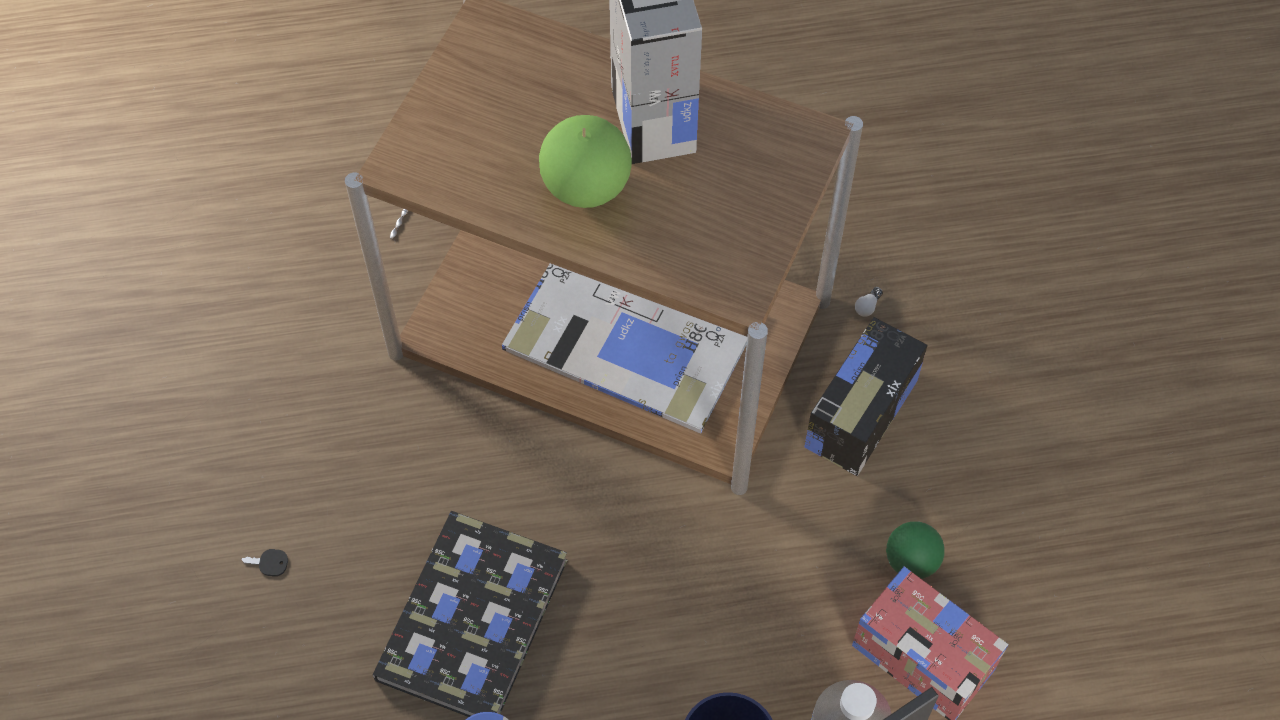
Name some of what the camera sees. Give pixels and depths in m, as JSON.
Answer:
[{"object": "book", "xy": [626, 346], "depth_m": 1.855}, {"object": "bulb", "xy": [868, 302], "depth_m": 1.888}]

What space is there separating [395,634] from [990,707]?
0.573m

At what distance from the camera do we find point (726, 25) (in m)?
2.097

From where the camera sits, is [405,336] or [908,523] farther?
[405,336]

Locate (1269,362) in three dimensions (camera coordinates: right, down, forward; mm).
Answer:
(665, 3, 1878)

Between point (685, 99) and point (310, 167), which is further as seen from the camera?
point (310, 167)

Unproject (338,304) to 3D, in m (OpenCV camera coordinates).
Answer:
(-0.324, -0.060, 1.911)

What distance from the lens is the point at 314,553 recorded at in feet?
5.810

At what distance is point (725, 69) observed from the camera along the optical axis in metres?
2.065

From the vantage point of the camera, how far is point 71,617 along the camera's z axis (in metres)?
1.738

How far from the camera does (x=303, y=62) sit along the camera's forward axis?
6.788 ft

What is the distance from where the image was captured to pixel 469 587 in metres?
1.732

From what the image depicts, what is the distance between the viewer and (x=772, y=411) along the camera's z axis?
1.842 meters

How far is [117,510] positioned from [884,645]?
30.52 inches

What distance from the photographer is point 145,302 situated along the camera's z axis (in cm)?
191.1

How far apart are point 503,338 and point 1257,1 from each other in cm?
99.7

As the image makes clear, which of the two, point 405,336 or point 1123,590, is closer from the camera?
point 1123,590

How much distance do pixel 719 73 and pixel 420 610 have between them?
2.409 ft
